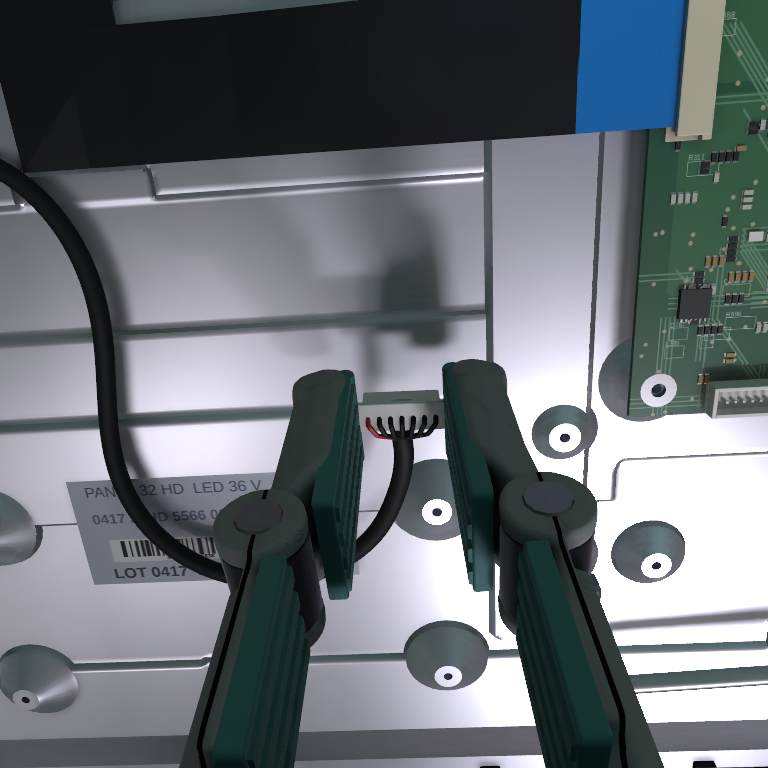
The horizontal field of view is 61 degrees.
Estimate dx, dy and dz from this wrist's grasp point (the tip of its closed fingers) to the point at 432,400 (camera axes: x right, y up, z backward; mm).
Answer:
(7, 10, -10)

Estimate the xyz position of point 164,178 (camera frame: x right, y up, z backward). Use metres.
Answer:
(-0.053, 0.049, -0.155)

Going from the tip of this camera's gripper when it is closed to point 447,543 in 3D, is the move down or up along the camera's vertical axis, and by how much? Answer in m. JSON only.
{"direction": "down", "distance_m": 0.034}

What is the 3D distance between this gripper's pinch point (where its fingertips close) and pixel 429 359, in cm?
4.0

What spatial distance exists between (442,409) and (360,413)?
1.9cm

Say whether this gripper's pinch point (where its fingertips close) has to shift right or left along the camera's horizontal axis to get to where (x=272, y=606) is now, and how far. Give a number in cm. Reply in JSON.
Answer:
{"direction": "left", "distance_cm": 1.9}

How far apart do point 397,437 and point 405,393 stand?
1.0 centimetres

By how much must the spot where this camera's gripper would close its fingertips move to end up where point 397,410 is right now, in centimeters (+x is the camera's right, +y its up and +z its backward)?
(-0.1, 0.8, -1.0)

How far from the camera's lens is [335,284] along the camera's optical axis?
0.540 feet

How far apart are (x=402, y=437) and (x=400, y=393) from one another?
0.010m

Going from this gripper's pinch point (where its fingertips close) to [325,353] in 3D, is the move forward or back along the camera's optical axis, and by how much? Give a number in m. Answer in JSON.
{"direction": "forward", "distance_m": 0.034}

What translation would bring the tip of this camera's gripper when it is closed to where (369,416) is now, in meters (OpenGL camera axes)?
(-0.007, 0.006, -0.011)

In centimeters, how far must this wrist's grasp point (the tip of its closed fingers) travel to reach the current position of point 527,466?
3.3

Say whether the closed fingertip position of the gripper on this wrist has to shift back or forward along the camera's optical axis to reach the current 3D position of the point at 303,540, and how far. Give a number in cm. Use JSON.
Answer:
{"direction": "back", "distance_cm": 3.5}

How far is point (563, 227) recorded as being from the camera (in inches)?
6.08

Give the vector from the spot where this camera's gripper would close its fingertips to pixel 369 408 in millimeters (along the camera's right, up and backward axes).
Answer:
(-7, 8, -10)

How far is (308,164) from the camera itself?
0.500 feet

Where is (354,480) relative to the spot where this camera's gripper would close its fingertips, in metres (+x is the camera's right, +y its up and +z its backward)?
(-0.010, -0.006, 0.005)

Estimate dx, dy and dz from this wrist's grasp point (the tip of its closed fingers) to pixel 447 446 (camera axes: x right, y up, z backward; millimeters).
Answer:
(10, 0, -11)

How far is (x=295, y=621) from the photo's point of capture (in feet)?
0.318
